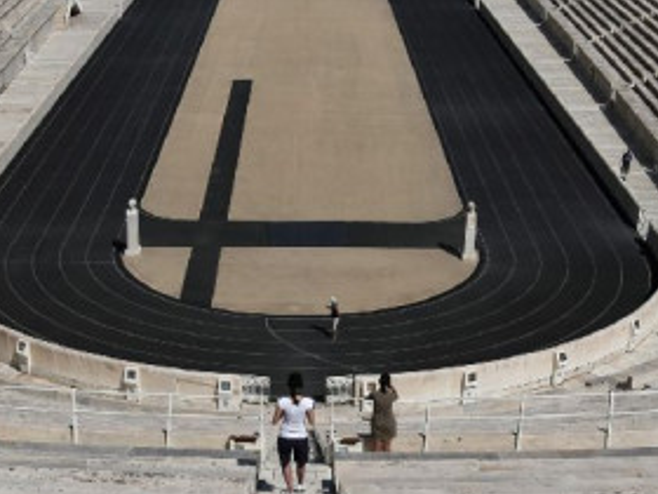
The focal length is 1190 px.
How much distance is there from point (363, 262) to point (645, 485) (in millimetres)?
13129

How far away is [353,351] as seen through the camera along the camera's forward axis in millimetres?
19064

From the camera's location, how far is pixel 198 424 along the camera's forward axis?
1436 centimetres

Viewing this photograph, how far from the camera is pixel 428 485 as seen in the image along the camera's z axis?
10.1 m

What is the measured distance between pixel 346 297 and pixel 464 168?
8263mm

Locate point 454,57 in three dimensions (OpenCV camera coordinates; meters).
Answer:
(4.06, -6.13, 38.96)

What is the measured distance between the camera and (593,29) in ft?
125

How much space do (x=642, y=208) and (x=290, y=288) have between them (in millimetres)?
8182

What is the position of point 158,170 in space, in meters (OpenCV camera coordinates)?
(-3.98, -1.78, 27.75)

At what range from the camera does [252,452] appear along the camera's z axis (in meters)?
12.2

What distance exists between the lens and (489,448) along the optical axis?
13.2m

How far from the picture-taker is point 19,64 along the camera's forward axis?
3453 cm

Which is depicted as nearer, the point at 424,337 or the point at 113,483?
the point at 113,483

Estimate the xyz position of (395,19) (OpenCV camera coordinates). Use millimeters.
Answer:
(2478, -8442, 44697)

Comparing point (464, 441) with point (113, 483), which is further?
point (464, 441)

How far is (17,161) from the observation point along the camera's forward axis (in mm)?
27805

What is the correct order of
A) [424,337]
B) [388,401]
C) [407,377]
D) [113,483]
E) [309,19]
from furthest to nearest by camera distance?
[309,19], [424,337], [407,377], [388,401], [113,483]

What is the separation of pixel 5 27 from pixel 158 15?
851cm

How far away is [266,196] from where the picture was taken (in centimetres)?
2617

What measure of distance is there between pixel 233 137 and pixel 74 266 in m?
9.09

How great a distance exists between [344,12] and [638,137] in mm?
19073

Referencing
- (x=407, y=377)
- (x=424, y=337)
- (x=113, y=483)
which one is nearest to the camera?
(x=113, y=483)
